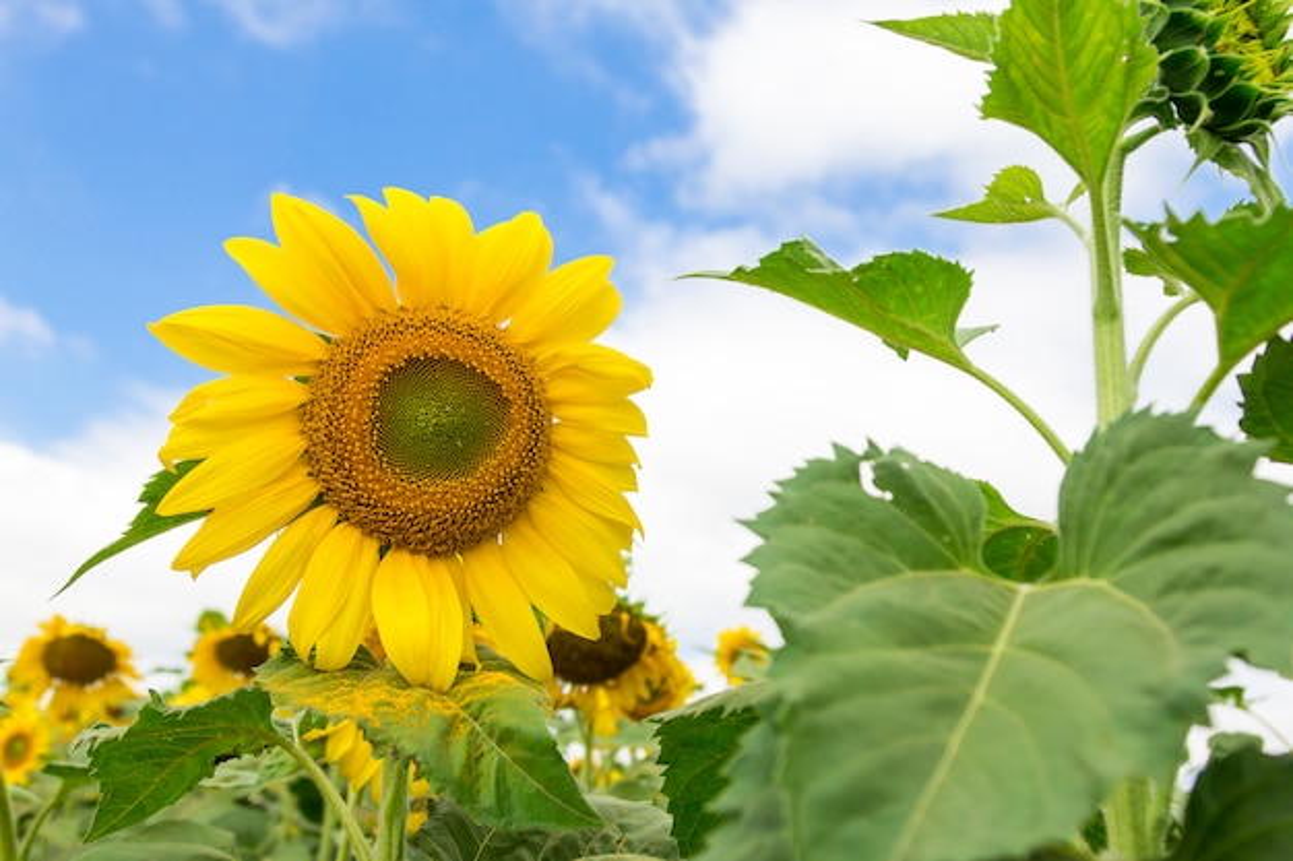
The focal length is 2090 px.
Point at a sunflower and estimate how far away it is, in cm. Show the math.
Pixel: (412, 434)
Opposite edges: (230, 244), (593, 632)
Span in pixels = sqrt((593 - 230)^2 + (632 - 244)^2) = 531 px
True span: about 20.9 cm
Distance = focal length * true span / span in pixels = 2090 * 20.9 / 531 = 82.3 cm
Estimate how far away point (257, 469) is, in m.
0.807
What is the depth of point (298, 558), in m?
0.810
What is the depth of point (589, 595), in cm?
82.9
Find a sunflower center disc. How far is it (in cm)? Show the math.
Pixel: (426, 430)
Opposite edges: (327, 356), (525, 502)
Span in pixels = sqrt((525 - 327)^2 + (502 - 356)^2) = 246 px
True span: about 9.8 cm
Distance = focal length * true span / span in pixels = 2090 * 9.8 / 246 = 83.3 cm
